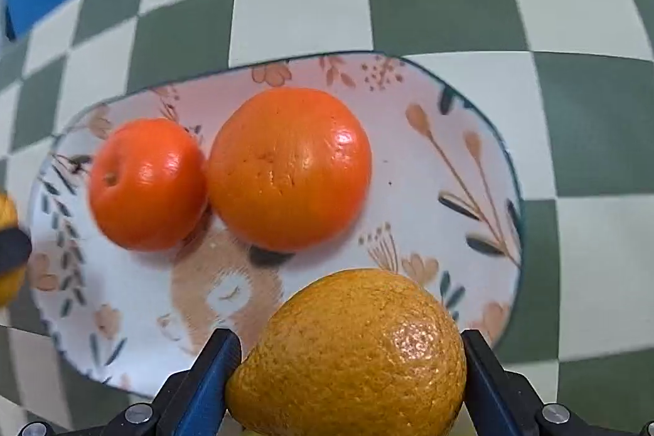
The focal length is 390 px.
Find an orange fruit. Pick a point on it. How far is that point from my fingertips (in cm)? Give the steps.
Where the fingertips would meet: at (348, 341), depth ≈ 12.9 cm
Orange fruit: at (290, 161), depth ≈ 12.5 cm
Ahead = object depth - fingertip depth = 12.5 - 12.9 = -0.4 cm
Right of the fingertips ≈ -1.9 cm
Down from the fingertips ≈ -6.1 cm
Total distance = √(ahead² + right² + down²) = √((-0.4)² + (-1.9)² + (-6.1)²) = 6.4 cm
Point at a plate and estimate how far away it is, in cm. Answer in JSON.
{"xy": [127, 317], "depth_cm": 19.1}
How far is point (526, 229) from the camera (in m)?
0.16
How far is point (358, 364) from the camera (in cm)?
8.2
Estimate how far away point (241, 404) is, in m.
0.09
